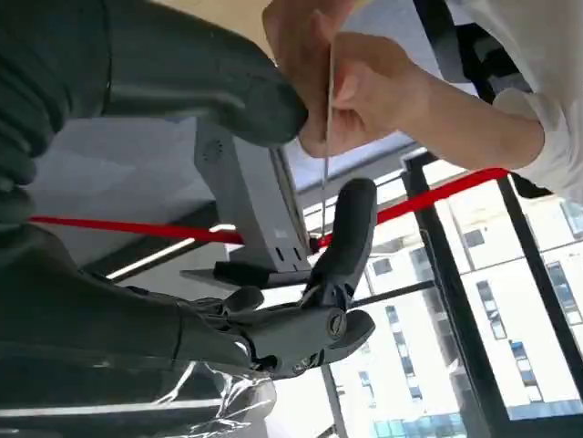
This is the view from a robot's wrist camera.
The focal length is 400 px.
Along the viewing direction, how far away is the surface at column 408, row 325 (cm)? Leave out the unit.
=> 348.7
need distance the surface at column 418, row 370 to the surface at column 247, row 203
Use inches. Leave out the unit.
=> 110.0
